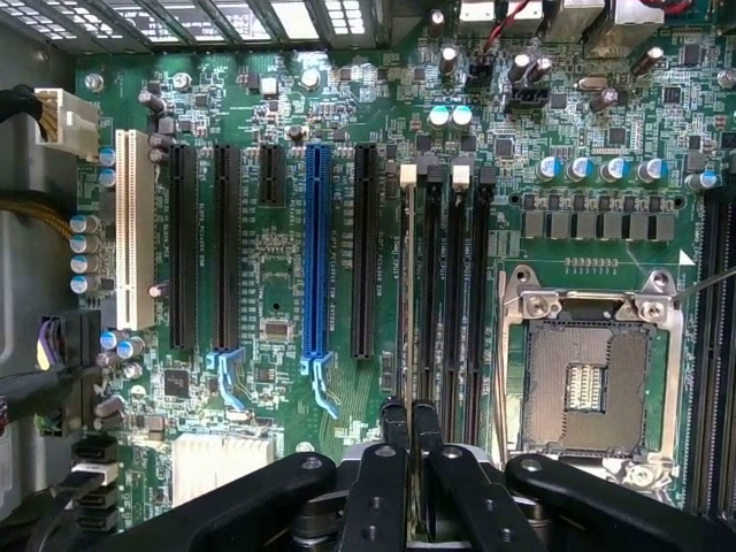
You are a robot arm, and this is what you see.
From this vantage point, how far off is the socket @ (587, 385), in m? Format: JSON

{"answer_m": 0.191}

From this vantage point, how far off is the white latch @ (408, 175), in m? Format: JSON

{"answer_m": 0.176}

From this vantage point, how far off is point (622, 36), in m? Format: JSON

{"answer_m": 0.166}

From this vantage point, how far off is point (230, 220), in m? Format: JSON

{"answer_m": 0.200}

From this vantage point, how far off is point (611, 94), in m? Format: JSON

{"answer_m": 0.174}

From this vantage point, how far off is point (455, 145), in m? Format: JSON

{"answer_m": 0.191}

